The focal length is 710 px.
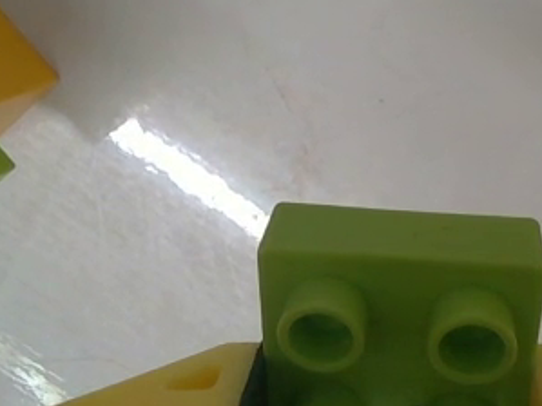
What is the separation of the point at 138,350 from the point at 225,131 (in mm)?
81

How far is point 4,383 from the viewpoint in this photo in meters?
0.260

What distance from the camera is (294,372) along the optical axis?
0.287 feet

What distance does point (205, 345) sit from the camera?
0.233 meters

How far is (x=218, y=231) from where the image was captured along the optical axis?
0.710ft

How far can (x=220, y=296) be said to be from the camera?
0.225 m

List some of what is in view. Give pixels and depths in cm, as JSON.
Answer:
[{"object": "rectangular lime-green brick", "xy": [403, 314], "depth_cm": 8.2}]

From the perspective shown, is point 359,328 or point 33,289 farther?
point 33,289

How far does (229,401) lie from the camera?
0.257 feet

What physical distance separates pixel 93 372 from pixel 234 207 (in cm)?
7.9

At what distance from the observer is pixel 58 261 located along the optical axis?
235mm

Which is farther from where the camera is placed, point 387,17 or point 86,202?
point 86,202

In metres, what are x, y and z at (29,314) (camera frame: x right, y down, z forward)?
(-0.076, 0.035, 0.246)

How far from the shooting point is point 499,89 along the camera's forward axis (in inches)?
7.02

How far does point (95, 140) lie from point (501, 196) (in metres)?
0.117

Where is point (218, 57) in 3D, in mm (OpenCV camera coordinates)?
(-14, -40, 196)

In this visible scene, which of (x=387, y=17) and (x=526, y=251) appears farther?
(x=387, y=17)
